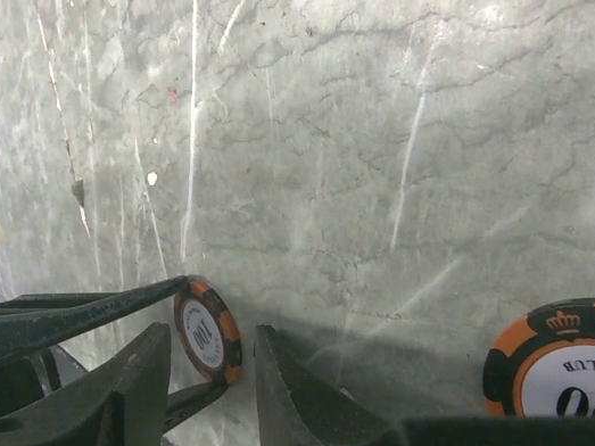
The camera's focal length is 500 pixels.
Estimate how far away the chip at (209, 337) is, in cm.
18.3
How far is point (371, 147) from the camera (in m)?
0.102
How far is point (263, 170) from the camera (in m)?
0.132
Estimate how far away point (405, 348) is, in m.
0.110
